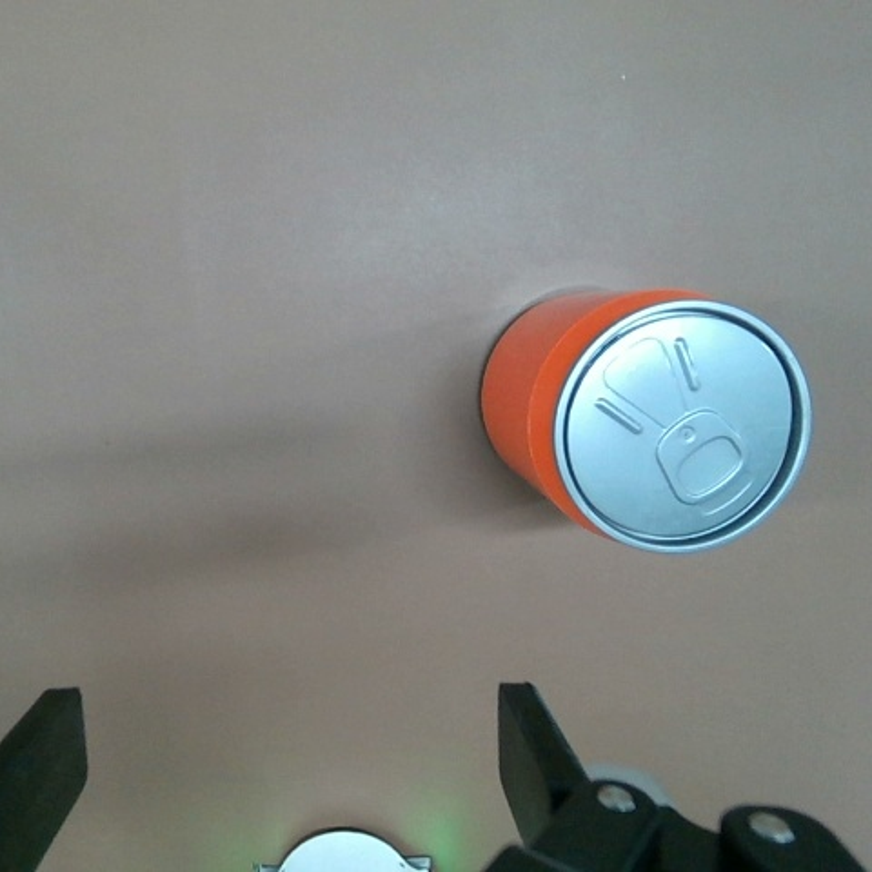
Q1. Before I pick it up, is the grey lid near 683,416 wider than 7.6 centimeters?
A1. Yes.

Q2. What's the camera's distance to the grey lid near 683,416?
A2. 449 millimeters.

